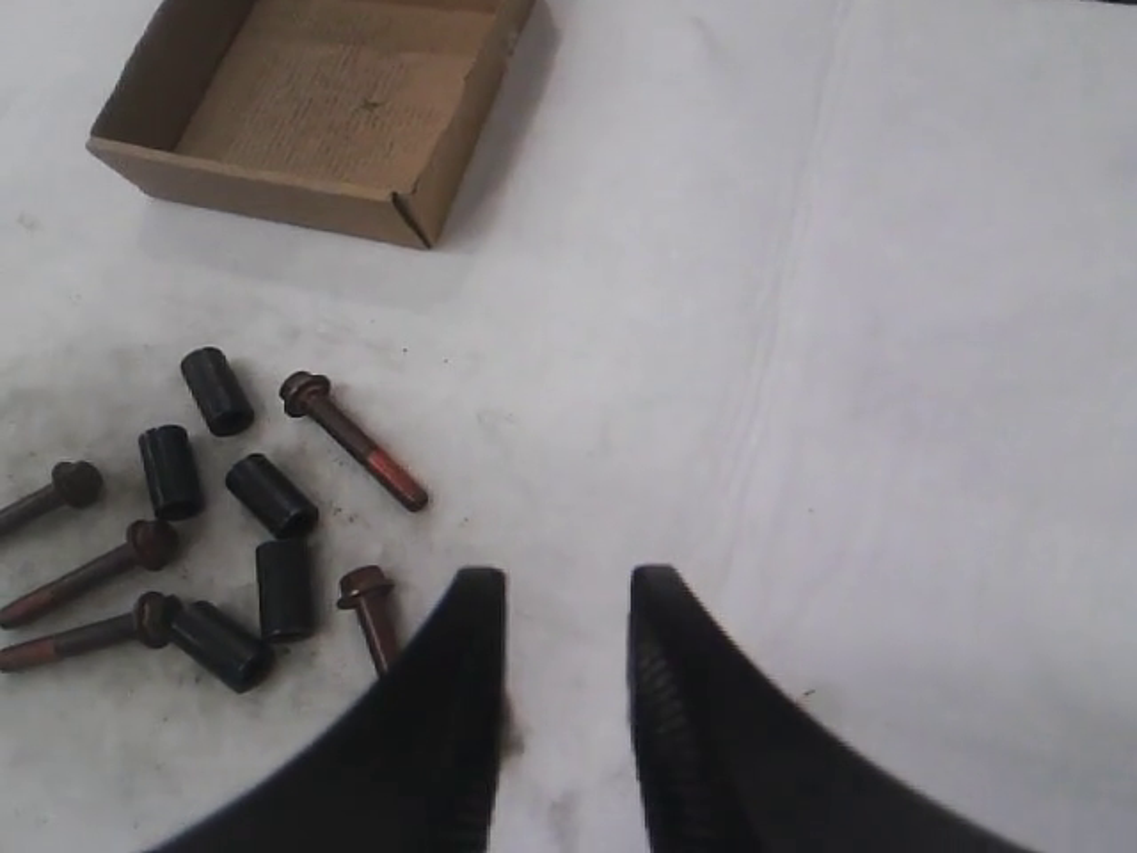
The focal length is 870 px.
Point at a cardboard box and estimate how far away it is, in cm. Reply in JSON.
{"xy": [269, 187], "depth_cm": 35.9}
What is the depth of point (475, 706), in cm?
8.7
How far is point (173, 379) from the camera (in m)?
0.37
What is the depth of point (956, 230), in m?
0.33
